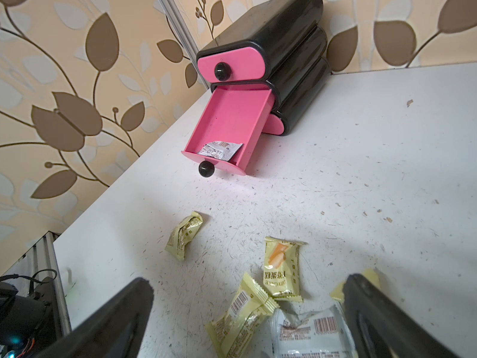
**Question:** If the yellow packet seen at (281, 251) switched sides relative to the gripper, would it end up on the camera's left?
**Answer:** Yes.

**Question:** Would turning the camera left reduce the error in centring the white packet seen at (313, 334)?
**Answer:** No.

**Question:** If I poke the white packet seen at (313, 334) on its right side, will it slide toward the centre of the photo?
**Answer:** Yes.

